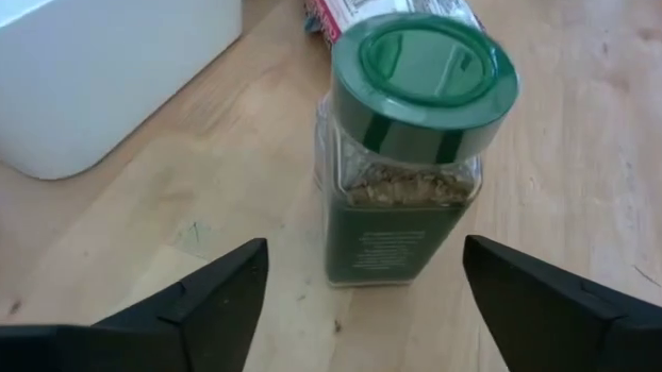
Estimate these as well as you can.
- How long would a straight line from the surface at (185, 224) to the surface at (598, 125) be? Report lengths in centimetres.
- 26.3 cm
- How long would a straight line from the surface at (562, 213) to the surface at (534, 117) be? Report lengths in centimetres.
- 7.5 cm
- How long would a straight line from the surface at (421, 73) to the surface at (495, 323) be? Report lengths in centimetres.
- 6.7 cm
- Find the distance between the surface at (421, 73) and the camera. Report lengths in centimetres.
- 8.0 cm
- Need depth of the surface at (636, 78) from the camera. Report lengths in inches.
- 10.1 in
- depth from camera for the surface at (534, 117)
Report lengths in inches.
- 9.0 in
